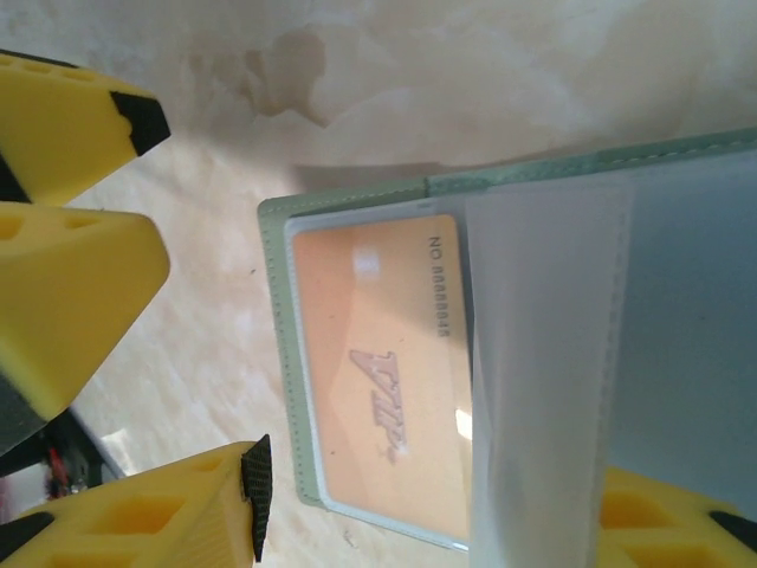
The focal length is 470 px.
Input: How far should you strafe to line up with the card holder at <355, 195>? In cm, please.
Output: 0.7 cm to the left
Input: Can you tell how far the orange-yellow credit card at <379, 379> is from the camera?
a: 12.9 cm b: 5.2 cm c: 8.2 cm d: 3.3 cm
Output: a
